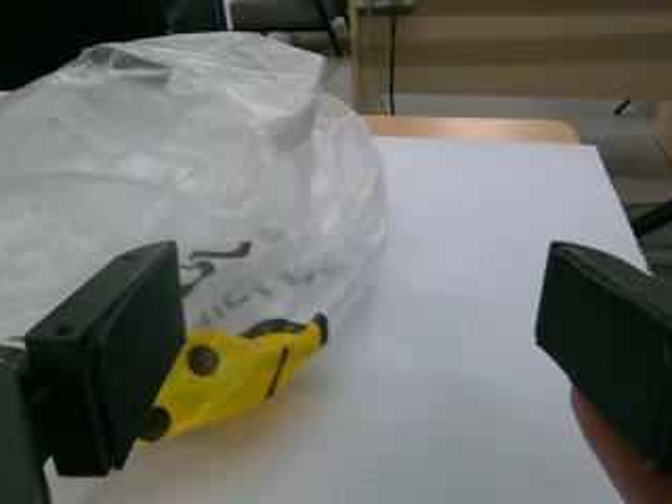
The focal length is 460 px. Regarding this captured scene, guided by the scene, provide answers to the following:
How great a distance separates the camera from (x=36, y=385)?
6.5 cm

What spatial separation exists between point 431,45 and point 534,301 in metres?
1.358

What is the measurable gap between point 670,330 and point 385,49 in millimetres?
1502

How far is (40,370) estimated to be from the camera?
0.065 metres

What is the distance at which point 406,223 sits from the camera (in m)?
0.292

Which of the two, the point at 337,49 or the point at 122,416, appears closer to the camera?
the point at 122,416

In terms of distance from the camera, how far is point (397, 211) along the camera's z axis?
1.000 ft

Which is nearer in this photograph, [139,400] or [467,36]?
[139,400]

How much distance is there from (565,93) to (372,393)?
1512 mm

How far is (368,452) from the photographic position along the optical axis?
173mm

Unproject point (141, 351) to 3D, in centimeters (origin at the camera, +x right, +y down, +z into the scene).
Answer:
(-3.4, 1.8, 8.0)

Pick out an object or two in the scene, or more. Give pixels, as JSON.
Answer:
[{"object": "bag", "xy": [133, 179]}]

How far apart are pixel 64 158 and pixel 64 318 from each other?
16.2 centimetres

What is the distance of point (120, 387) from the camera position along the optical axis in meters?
0.073

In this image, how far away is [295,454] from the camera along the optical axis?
0.575 ft

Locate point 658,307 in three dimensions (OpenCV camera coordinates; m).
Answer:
(0.049, 0.009, 0.069)

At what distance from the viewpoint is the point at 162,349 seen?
8.9 centimetres

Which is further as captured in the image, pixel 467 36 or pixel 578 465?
pixel 467 36
